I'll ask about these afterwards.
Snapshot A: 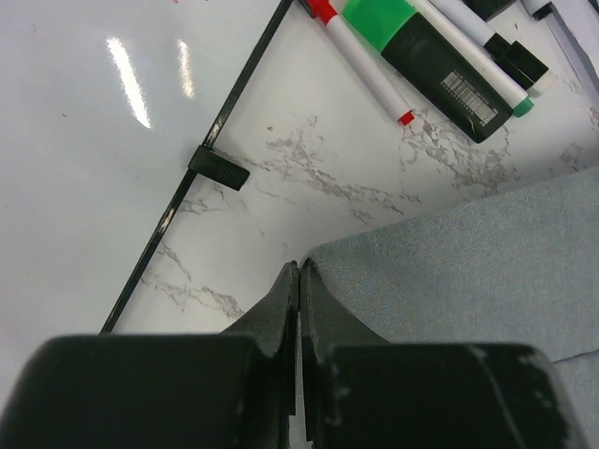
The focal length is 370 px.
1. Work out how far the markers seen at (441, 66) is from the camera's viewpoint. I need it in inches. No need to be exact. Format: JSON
{"result_in": 7}
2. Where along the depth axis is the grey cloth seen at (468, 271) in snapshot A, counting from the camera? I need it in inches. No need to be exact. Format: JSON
{"result_in": 7}
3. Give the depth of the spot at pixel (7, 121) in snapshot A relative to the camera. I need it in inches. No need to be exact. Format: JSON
{"result_in": 6}
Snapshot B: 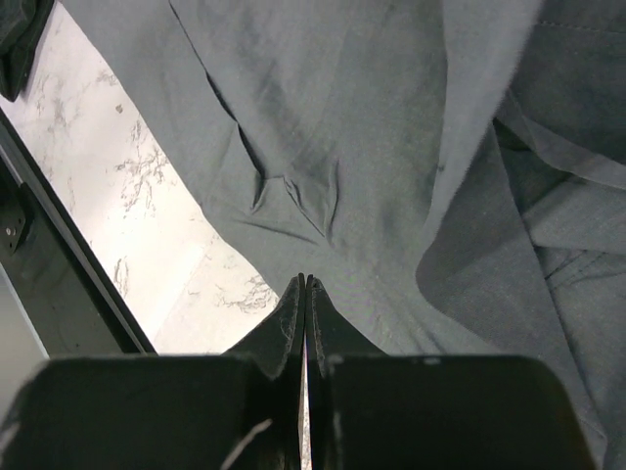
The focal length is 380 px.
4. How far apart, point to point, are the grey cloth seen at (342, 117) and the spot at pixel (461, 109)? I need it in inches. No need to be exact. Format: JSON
{"result_in": 3}
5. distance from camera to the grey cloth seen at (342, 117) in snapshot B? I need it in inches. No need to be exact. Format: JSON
{"result_in": 9}
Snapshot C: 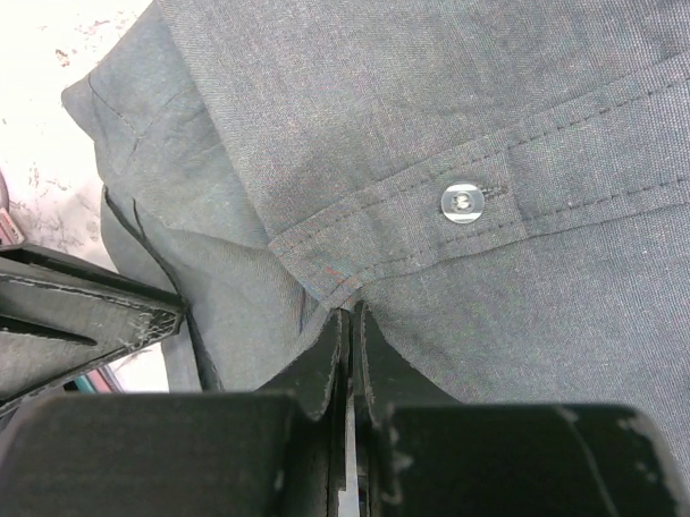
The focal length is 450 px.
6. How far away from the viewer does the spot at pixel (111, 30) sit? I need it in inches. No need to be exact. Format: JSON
{"result_in": 9}
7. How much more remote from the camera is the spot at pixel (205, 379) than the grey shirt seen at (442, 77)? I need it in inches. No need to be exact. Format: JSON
{"result_in": 5}
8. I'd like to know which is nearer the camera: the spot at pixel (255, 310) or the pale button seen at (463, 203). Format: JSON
{"result": "pale button seen at (463, 203)"}
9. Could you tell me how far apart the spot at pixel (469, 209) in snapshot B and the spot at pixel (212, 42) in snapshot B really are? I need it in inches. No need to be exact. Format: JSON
{"result_in": 9}
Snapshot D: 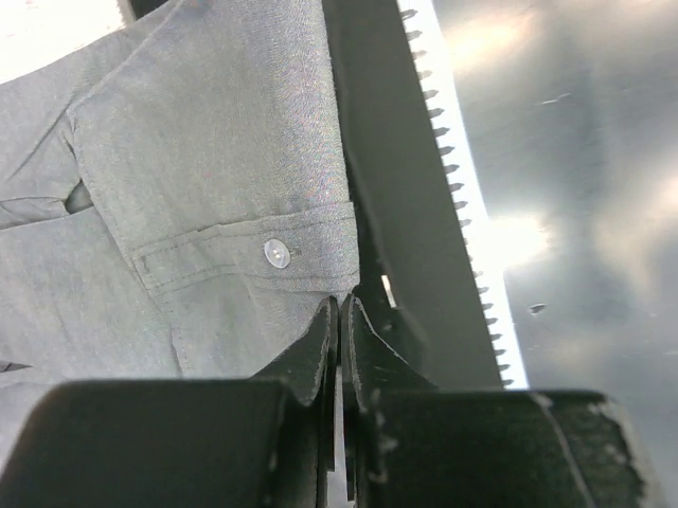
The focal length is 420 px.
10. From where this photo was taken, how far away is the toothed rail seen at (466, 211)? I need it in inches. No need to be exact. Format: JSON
{"result_in": 10}
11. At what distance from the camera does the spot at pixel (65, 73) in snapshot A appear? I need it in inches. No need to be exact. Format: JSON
{"result_in": 6}
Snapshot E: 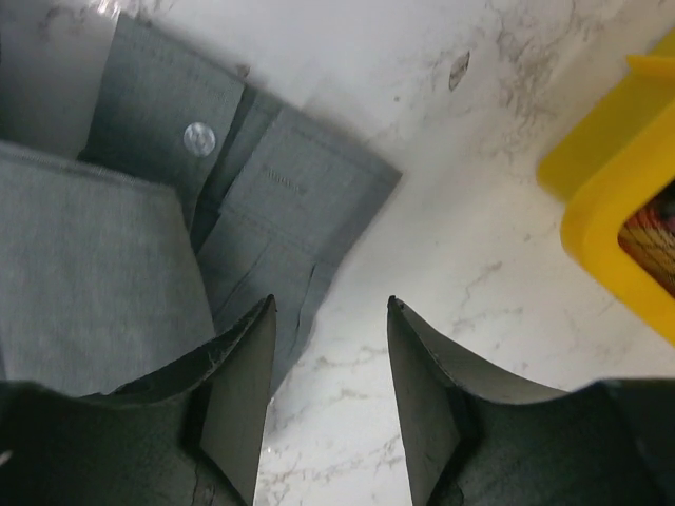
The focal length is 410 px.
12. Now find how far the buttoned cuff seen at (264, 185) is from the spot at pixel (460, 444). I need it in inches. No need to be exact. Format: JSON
{"result_in": 5}
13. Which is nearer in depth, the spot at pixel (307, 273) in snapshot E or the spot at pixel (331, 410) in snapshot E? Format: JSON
{"result": "spot at pixel (307, 273) in snapshot E"}
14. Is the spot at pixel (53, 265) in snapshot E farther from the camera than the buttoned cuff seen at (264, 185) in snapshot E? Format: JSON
{"result": false}
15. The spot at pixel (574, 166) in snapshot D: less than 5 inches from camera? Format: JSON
{"result": false}
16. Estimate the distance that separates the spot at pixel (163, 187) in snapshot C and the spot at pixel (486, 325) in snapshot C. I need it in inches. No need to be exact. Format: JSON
{"result_in": 5}
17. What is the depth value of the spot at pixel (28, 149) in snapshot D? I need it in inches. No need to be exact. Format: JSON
{"result_in": 10}
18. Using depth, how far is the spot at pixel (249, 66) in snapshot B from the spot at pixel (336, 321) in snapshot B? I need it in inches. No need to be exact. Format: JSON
{"result_in": 9}
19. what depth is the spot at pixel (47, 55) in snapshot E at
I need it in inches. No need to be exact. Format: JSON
{"result_in": 6}
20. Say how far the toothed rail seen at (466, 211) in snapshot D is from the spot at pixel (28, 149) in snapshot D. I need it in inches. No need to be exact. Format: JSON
{"result_in": 11}
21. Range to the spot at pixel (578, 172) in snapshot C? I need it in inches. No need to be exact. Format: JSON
{"result_in": 4}
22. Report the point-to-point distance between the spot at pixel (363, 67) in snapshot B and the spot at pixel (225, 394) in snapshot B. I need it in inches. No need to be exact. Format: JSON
{"result_in": 8}
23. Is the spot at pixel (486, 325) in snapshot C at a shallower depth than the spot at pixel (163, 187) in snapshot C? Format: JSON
{"result": true}
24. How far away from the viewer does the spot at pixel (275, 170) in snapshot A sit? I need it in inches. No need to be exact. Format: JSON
{"result_in": 8}
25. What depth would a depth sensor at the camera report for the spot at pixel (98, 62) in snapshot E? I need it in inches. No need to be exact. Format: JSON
{"result_in": 6}
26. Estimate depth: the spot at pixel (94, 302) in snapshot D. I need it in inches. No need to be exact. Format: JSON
{"result_in": 11}
